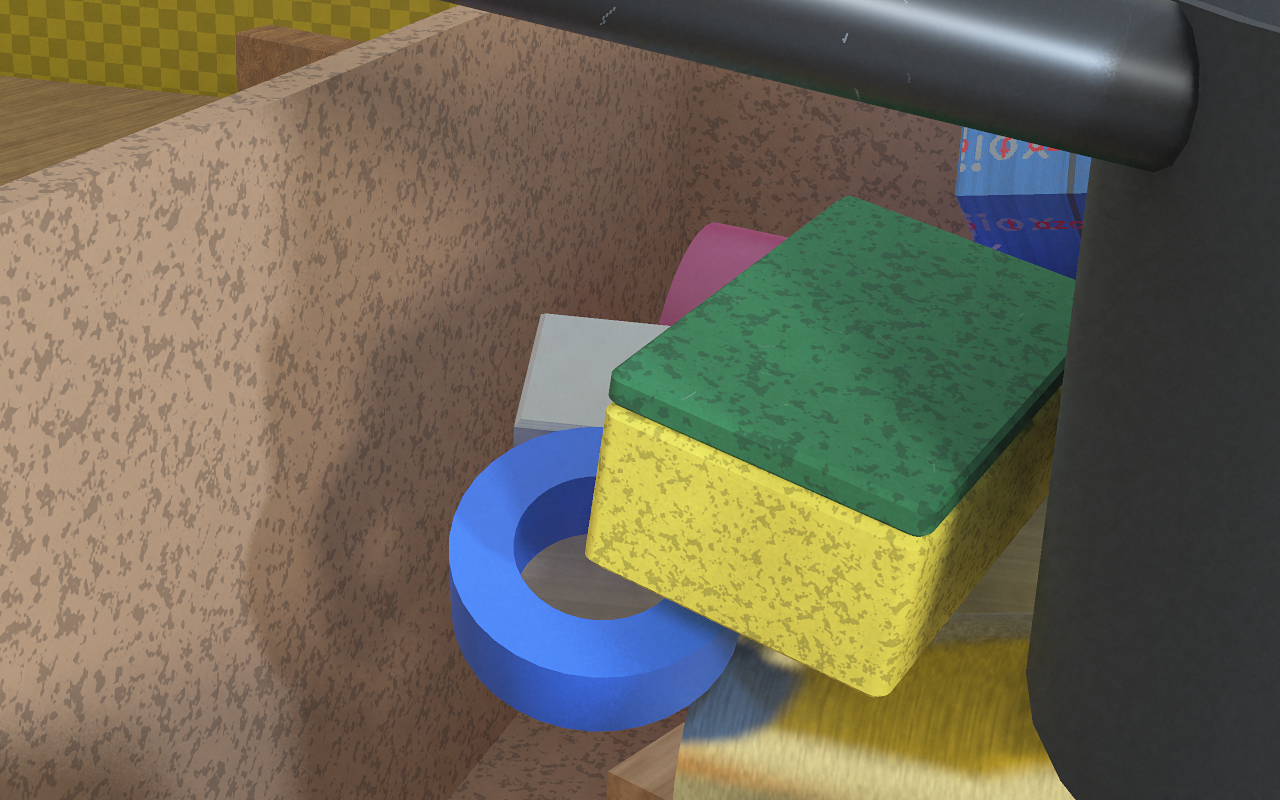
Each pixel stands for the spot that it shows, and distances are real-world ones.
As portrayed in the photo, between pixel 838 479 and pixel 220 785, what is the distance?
180 millimetres

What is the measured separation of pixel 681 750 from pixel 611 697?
2.1cm

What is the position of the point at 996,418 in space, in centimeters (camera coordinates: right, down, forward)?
(5.8, 0.3, 31.9)

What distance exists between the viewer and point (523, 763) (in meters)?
0.57

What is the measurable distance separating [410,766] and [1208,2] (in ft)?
0.96

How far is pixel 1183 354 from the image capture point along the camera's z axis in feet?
0.82

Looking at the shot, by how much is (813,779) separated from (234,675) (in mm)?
133

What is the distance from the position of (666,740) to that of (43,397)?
0.750ft

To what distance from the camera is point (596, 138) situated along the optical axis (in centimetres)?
56.6

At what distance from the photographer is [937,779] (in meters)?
0.34

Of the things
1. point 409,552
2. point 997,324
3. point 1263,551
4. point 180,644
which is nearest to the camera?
point 1263,551

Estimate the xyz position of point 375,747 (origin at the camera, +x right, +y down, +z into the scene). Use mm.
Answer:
(-66, 87, 492)

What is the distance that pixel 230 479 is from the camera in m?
0.40

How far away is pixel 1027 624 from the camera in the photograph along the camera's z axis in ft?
1.18

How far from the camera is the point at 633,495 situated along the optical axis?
32.3cm

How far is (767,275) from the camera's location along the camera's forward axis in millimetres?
350

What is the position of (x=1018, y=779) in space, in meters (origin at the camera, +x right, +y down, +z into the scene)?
(0.064, 0.064, 0.334)

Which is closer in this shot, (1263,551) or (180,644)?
(1263,551)

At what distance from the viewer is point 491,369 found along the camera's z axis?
52.1cm

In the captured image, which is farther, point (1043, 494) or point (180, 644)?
point (180, 644)

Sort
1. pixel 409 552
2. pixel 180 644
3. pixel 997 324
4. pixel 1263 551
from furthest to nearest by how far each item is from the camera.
pixel 409 552 > pixel 180 644 > pixel 997 324 > pixel 1263 551

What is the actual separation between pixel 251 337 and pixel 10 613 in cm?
8.4
